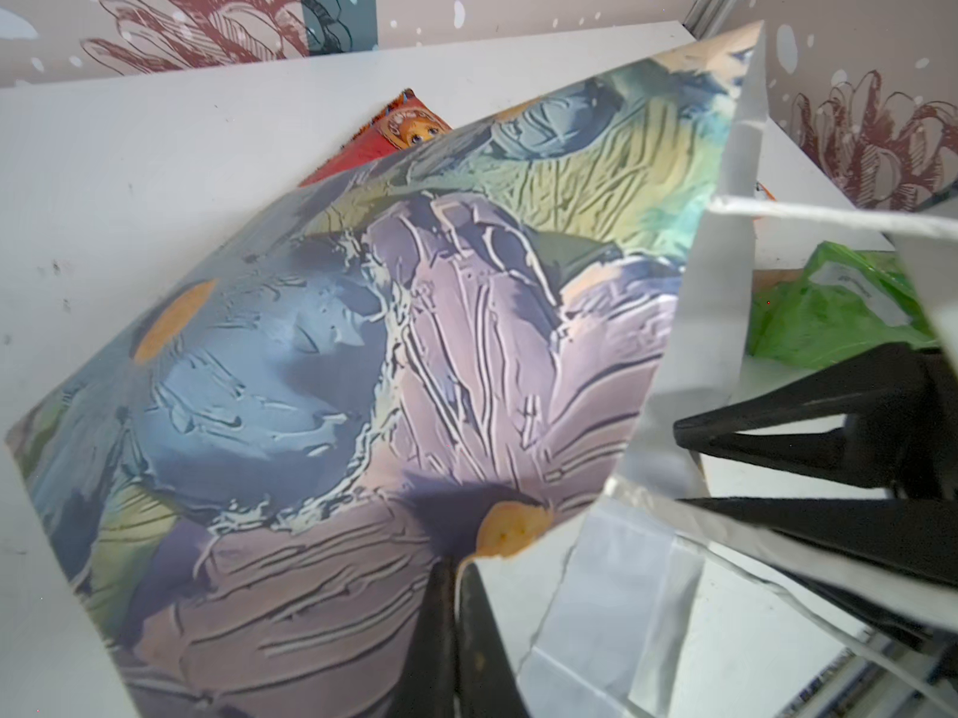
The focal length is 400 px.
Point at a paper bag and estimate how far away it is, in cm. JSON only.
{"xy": [377, 348], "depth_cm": 10.8}
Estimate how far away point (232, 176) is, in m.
0.388
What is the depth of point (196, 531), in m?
0.104
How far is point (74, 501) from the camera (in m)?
0.120
